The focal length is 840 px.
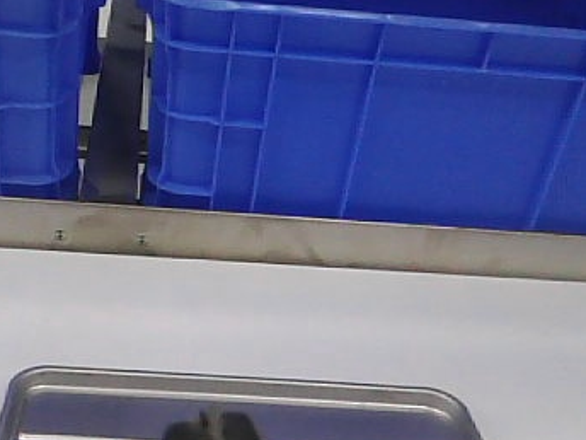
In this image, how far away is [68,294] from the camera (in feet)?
1.69

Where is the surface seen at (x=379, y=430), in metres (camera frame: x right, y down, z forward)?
(0.044, 0.108, 0.435)

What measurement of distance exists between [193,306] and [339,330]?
92mm

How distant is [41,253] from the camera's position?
55.9 cm

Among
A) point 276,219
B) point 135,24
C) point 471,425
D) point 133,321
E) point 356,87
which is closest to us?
point 471,425

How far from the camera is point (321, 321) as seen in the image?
529mm

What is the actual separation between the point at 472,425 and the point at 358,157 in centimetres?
20.5

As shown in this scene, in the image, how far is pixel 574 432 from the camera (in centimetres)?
46.4

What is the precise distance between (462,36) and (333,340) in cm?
20.1

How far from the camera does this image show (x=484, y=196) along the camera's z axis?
60.2 centimetres

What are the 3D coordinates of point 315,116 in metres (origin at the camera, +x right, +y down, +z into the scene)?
(0.014, -0.067, 0.554)

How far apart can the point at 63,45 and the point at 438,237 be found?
0.28m

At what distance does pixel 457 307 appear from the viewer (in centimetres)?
57.1

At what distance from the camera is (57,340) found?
0.47 metres

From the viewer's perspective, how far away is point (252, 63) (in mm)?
528

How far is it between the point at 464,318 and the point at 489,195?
0.09 m

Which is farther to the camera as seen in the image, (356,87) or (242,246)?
(242,246)

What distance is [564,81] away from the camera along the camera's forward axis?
0.56 m

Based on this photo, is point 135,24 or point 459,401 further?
point 135,24

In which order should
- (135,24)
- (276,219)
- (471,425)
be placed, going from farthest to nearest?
1. (135,24)
2. (276,219)
3. (471,425)

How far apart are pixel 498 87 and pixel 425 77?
48 millimetres

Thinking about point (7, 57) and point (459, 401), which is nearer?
point (459, 401)

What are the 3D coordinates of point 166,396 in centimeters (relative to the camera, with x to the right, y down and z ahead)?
(-6.6, 9.2, 43.2)
